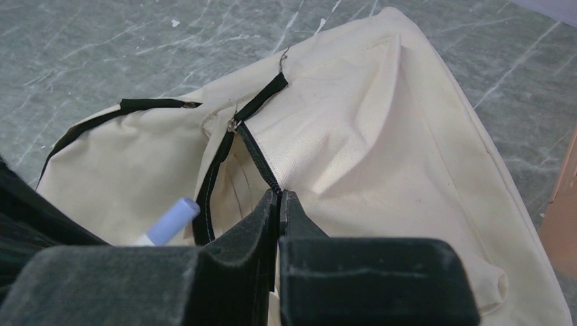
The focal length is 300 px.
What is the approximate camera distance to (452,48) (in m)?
0.386

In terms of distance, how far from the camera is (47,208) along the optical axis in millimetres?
146

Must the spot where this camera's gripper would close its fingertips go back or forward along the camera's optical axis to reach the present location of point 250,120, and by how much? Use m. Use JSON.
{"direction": "forward", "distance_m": 0.055}

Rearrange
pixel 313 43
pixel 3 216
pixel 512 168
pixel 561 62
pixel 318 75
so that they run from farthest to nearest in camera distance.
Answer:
pixel 561 62 > pixel 512 168 > pixel 313 43 > pixel 318 75 > pixel 3 216

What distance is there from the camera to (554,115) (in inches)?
13.88

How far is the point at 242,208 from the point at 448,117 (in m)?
0.208

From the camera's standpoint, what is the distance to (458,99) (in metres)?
0.274

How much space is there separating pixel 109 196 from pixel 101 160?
3.2 centimetres

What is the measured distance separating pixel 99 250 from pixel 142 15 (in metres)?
0.480

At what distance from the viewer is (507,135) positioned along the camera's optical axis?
34.6cm

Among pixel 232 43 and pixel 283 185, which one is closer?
pixel 283 185

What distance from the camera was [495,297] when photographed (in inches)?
9.30

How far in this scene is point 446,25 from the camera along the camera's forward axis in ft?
1.305

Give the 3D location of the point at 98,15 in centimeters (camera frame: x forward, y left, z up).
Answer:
(41.9, 28.0, 21.0)

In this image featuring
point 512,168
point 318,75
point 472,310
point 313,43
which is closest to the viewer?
point 472,310

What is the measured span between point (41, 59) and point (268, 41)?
309 millimetres

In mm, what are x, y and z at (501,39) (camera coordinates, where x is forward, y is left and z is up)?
(388, -277, 162)

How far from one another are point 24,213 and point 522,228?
1.088ft

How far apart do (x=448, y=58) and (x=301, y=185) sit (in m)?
0.314

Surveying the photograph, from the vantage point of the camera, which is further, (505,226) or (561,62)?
(561,62)

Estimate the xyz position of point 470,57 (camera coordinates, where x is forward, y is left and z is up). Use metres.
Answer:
(0.381, -0.230, 0.136)

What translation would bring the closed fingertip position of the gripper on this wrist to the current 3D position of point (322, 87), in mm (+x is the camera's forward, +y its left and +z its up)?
(76, -27, 76)

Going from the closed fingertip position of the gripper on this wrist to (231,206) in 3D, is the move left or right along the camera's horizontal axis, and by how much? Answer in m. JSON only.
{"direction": "left", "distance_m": 0.048}

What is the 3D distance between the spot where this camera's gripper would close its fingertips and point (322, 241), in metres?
0.115

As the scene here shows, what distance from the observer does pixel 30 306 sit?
0.030 metres

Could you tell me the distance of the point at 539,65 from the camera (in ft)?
1.229

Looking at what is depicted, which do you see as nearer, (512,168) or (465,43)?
(512,168)
